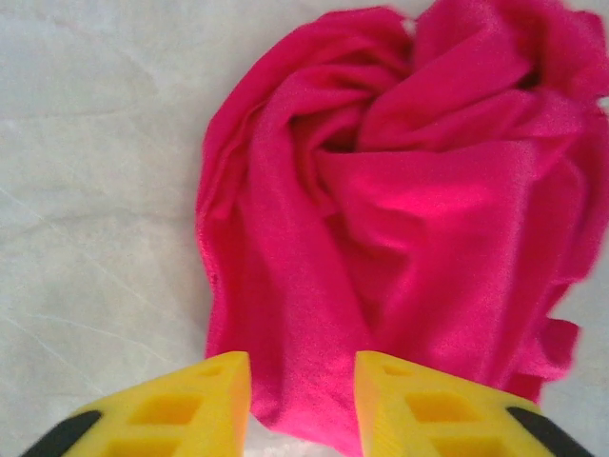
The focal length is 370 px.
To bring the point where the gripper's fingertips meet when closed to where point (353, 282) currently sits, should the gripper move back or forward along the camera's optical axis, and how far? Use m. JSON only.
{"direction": "forward", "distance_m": 0.063}

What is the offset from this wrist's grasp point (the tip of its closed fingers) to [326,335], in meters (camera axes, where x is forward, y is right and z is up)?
(0.049, 0.010, -0.005)

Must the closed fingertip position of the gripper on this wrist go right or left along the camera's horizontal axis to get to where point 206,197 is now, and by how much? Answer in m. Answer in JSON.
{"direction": "left", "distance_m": 0.041}

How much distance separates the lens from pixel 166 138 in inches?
7.00

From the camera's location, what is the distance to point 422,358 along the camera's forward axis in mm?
150

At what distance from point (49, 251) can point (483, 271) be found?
181mm

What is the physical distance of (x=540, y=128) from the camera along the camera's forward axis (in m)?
0.19

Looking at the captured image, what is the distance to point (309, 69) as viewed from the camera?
17.8cm

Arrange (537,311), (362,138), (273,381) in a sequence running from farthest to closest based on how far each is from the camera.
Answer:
1. (537,311)
2. (362,138)
3. (273,381)

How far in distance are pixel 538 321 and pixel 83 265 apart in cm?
24.6

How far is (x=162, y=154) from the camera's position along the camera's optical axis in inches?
6.97

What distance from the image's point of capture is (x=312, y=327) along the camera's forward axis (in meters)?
0.14

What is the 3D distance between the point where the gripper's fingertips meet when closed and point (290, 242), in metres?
0.06

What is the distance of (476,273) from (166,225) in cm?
13.9

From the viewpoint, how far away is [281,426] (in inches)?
6.25

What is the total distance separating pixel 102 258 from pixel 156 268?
2.4cm

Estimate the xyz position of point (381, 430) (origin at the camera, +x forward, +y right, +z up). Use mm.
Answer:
(66, 15, -36)

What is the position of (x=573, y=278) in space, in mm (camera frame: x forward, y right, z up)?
(224, 166, -30)

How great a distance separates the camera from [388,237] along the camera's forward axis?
14.9cm

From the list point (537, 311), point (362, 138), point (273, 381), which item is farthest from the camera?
point (537, 311)

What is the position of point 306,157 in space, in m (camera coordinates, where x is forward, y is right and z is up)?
(0.160, 0.003, 0.031)

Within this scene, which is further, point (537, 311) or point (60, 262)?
point (537, 311)

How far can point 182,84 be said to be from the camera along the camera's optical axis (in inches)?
7.12

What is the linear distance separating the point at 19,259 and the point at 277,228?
0.351 feet

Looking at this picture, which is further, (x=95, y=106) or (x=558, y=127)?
(x=558, y=127)

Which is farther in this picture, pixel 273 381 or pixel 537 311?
pixel 537 311

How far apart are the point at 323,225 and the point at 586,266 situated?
183 mm
